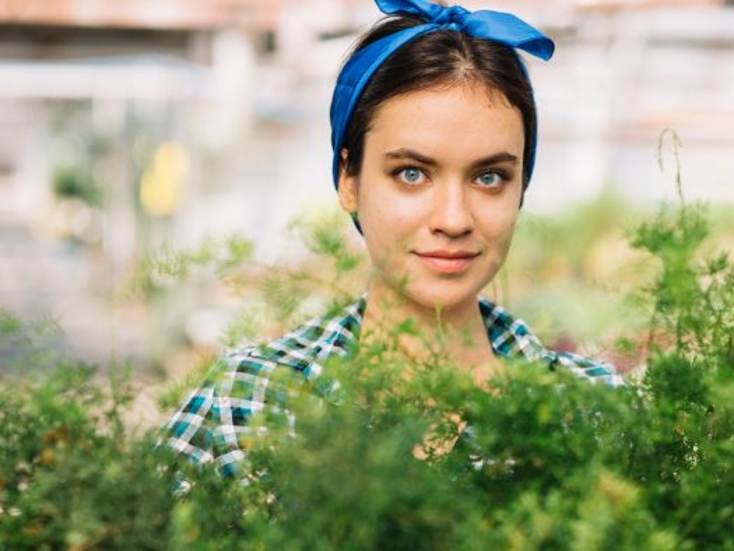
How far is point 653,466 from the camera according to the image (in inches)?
36.5

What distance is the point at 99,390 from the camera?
1.00 metres

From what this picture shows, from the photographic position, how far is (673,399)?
96cm

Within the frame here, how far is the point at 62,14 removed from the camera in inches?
286

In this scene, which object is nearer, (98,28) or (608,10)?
(608,10)

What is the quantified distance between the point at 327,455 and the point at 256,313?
57 cm

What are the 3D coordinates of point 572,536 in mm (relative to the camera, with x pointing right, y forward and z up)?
(124, 749, -157)

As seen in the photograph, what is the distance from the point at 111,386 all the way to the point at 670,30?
6.14m

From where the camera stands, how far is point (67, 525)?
32.4 inches

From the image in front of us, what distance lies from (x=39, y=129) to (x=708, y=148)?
684cm

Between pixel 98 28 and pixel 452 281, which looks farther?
pixel 98 28

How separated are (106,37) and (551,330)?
6783 mm

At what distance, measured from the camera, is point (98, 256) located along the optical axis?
8500mm

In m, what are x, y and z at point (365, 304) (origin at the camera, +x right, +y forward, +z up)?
(0.00, 1.50, -0.03)

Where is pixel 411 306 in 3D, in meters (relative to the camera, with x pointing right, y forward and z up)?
(0.05, 1.40, -0.04)

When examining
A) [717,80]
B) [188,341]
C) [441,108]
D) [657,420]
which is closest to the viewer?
[657,420]

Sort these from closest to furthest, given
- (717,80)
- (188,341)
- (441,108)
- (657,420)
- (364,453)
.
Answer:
(364,453)
(657,420)
(441,108)
(188,341)
(717,80)

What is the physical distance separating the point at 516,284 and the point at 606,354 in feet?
9.17

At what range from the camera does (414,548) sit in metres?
0.77

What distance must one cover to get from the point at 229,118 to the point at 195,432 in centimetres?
612

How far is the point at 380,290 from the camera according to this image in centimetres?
141

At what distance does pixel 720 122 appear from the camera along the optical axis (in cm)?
650

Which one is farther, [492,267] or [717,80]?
[717,80]
